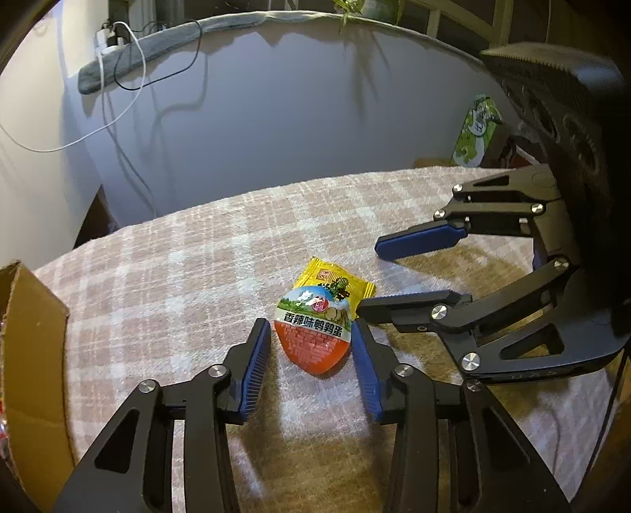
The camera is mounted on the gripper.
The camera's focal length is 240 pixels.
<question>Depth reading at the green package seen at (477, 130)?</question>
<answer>Its depth is about 54.6 centimeters.</answer>
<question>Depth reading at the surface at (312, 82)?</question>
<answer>Its depth is about 43.0 centimeters.</answer>
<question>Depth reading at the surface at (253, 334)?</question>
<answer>Its depth is about 10.3 centimeters.</answer>
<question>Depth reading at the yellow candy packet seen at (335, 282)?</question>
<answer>Its depth is about 12.7 centimeters.</answer>
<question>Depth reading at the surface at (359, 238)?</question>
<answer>Its depth is about 16.5 centimeters.</answer>
